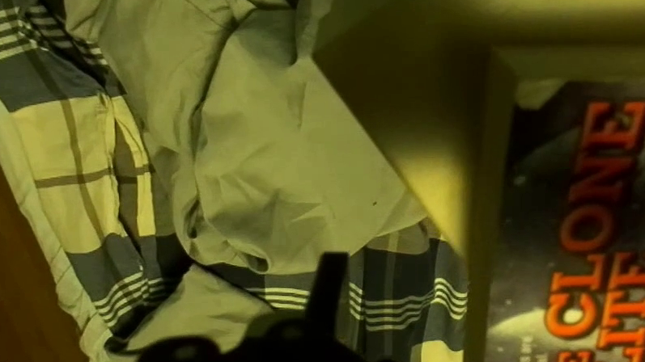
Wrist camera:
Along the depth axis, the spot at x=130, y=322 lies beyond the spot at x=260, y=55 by 0.239 meters.
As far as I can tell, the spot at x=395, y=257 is 0.604 meters from the camera.
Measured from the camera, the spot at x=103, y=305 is 0.700 meters away.
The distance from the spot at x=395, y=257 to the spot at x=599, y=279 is 0.462 meters.
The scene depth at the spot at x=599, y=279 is 0.145 meters.
